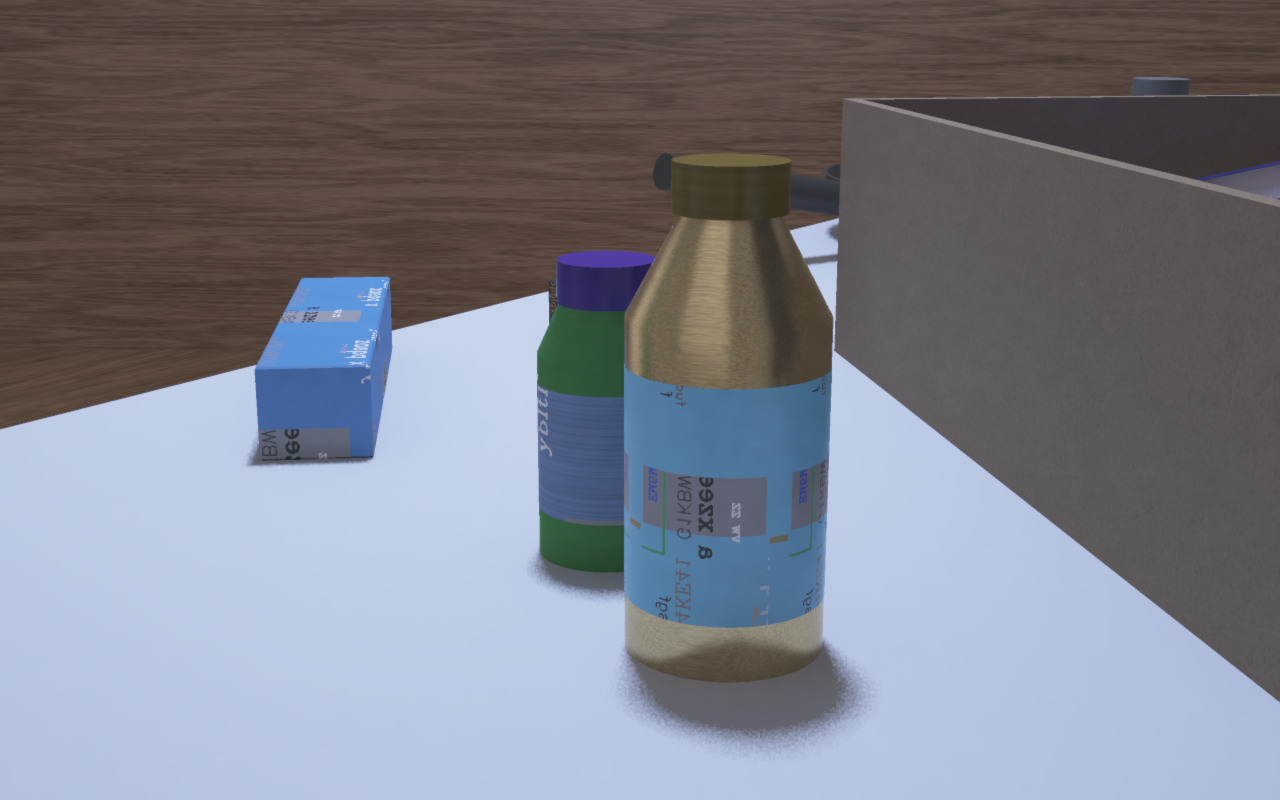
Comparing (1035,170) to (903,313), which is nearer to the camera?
(1035,170)

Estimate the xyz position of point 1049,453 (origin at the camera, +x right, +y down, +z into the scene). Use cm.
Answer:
(13.5, 1.8, 52.5)

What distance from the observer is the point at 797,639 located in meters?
0.41

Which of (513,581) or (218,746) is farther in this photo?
(513,581)

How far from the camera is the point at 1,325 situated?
14.482ft

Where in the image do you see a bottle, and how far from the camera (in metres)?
[585,410], 0.467 metres

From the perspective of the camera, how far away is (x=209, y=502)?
543mm

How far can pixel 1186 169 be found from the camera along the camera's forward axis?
0.77 m

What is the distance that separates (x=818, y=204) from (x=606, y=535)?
0.55m

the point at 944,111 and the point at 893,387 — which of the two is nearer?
the point at 893,387

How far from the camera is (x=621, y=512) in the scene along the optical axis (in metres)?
0.47

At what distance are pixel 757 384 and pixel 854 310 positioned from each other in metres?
0.36

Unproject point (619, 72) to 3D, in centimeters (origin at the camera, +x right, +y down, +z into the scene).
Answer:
(-5.4, -85.8, 416.3)

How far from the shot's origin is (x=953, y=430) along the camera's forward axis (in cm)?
61.2

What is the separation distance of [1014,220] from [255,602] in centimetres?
28.2

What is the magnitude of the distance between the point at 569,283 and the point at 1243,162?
0.44 meters

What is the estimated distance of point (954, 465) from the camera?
0.59 metres

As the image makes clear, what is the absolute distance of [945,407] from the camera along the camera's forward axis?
2.032 ft
